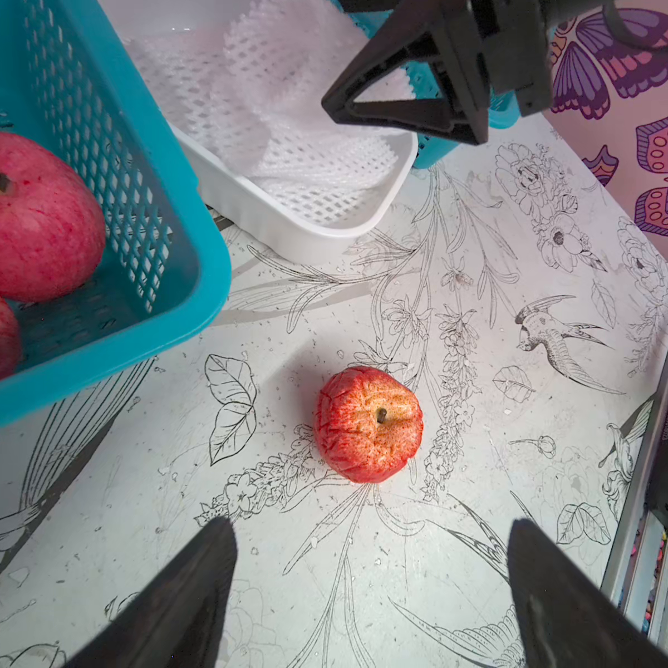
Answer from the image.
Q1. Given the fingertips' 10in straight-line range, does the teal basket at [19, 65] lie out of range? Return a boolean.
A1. True

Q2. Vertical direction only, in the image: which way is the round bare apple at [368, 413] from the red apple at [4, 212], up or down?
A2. down

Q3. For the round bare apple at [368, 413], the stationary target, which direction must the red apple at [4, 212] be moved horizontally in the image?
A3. right

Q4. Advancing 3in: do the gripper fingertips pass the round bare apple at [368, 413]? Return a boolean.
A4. False

